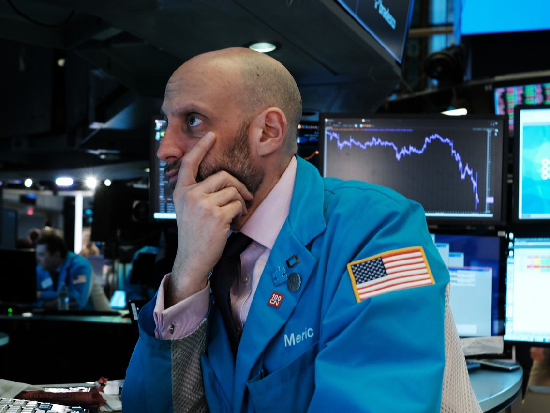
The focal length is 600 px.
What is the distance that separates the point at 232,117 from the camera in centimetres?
113

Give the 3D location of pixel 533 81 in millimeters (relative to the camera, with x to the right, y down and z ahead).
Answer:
(1707, -825, 3975)

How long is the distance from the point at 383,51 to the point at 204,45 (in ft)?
2.72

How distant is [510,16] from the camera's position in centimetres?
468

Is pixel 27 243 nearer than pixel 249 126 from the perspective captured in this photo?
No

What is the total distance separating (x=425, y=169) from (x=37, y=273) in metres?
3.19

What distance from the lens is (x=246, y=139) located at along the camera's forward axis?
1.15m

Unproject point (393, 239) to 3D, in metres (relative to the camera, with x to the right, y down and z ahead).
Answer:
(0.20, 0.05, 1.00)

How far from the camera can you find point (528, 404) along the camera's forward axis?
1914 mm

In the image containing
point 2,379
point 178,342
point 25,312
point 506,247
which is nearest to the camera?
point 178,342

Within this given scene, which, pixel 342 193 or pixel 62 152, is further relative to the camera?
pixel 62 152

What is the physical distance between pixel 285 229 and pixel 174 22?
1522 mm

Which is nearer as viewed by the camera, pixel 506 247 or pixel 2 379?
pixel 2 379

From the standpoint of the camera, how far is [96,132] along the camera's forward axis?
455cm

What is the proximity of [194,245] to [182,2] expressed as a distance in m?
1.30

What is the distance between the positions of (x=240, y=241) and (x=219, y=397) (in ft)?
0.99

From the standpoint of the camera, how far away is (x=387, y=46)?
2.86 meters

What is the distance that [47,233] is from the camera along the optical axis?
452 centimetres

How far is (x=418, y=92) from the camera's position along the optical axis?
5.95m

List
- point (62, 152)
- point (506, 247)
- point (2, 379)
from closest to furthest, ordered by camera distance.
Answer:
1. point (2, 379)
2. point (506, 247)
3. point (62, 152)

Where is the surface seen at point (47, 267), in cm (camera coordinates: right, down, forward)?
(-163, 43, 435)

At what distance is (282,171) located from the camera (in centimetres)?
122

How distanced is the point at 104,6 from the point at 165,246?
1.04m
